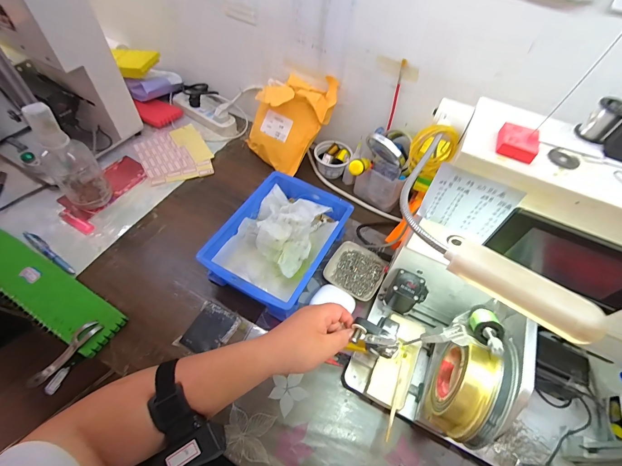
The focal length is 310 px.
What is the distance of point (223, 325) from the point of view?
20.00 inches

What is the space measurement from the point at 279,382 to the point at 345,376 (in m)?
0.100

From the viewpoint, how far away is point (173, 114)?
0.819 meters

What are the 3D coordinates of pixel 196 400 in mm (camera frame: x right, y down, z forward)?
(-124, 181, 337)

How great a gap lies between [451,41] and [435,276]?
0.370m

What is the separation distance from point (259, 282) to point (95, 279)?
29.1 centimetres

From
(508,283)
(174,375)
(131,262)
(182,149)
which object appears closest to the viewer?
(508,283)

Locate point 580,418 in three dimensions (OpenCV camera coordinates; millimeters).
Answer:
(376, 259, 435)

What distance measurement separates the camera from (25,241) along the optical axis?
571 millimetres

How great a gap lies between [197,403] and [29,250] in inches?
18.59

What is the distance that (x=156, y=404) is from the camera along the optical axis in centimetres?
32.7

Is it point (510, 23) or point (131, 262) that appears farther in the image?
point (131, 262)

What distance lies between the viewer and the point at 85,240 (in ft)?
1.953

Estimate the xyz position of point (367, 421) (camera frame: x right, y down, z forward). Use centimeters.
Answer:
(8.1, 27.2, 44.9)

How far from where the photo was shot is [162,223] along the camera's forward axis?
0.632 metres

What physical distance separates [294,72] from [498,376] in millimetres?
646

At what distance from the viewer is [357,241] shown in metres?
0.638

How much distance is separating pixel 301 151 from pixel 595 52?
489 mm

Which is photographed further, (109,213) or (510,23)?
(109,213)

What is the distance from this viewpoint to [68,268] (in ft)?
1.828

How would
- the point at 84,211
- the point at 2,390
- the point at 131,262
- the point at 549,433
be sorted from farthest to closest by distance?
1. the point at 2,390
2. the point at 84,211
3. the point at 131,262
4. the point at 549,433

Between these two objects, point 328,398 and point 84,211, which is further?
point 84,211

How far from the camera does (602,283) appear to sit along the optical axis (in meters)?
0.298
